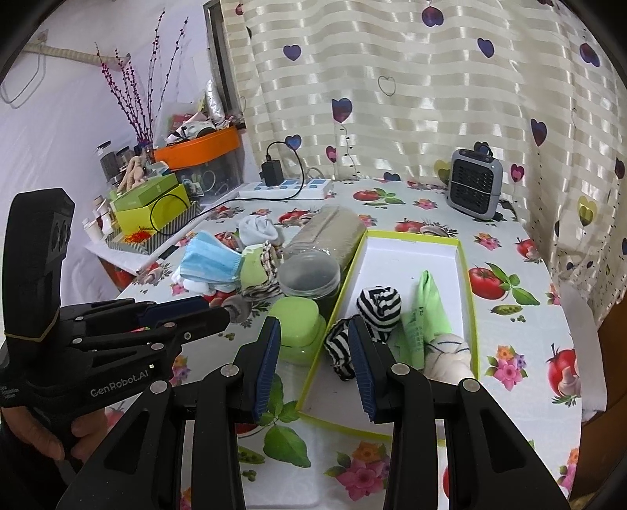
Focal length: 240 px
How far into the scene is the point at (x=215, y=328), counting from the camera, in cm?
15.3 centimetres

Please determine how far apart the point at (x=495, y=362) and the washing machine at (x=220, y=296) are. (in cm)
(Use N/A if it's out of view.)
N/A

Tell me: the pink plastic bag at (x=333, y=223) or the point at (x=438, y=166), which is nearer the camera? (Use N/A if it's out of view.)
N/A

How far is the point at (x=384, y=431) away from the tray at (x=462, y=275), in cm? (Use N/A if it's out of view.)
21.8 centimetres

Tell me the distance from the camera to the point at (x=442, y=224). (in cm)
41.0 centimetres

